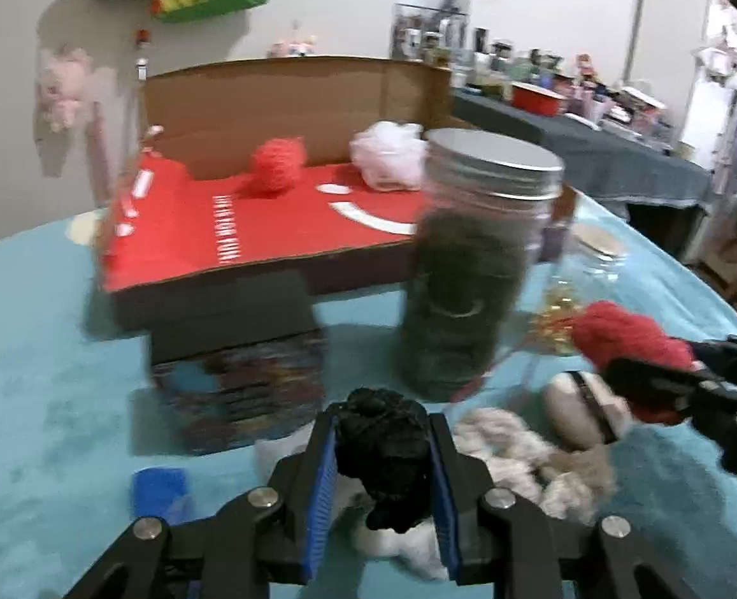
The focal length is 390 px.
Q1. What's the depth of the surface at [506, 260] in this frame?
A. 5.8 inches B. 11.5 inches
A1. A.

Q2. camera to the surface at [62, 369] distance pls
A. 11.0 inches B. 4.8 inches C. 7.2 inches D. 3.1 inches
A2. C.

Q3. Depth estimate for the surface at [666, 316], please.
A. 22.0 inches B. 2.6 inches C. 5.3 inches D. 10.8 inches
A3. D.

Q4. In this image, is the surface at [522, 506] over 5 inches away from the camera?
A. Yes B. No
A4. B.

